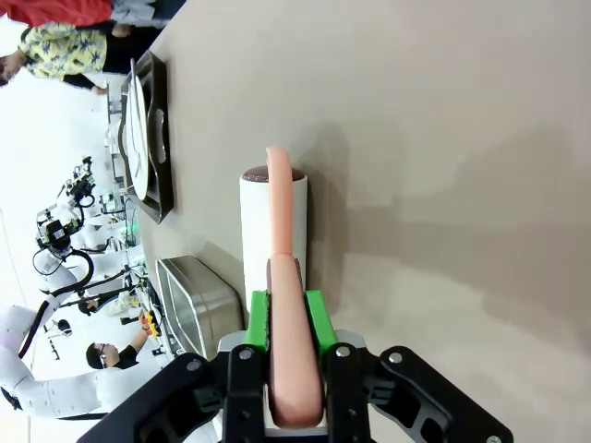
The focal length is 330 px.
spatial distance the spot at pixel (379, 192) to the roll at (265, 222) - 70 millimetres.
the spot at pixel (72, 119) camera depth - 3309 millimetres.
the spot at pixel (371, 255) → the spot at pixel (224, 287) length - 219 millimetres.
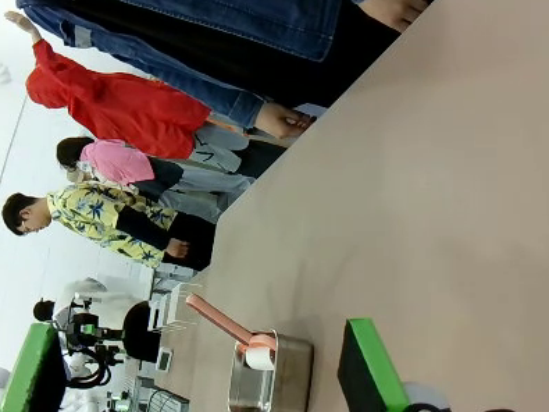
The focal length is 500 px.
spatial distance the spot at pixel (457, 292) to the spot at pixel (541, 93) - 182 millimetres.
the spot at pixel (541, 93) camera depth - 365 millimetres.
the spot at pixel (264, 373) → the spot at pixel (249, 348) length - 74 millimetres.
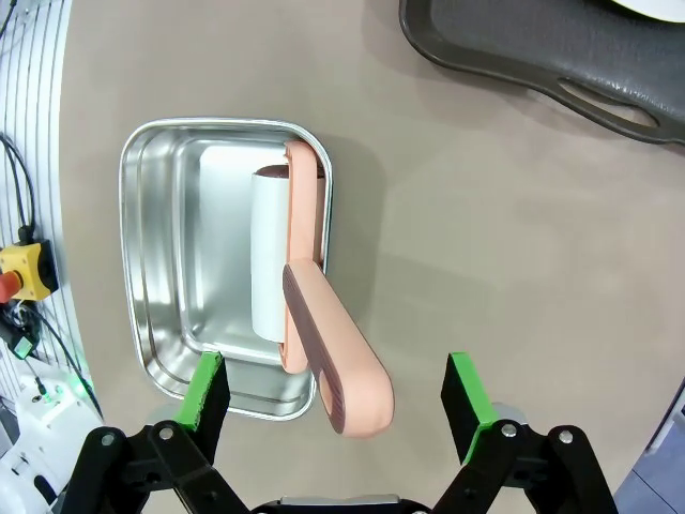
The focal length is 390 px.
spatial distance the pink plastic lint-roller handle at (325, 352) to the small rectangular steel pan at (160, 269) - 179 millimetres.
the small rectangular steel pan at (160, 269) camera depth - 251 millimetres.
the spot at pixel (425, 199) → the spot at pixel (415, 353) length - 113 millimetres.
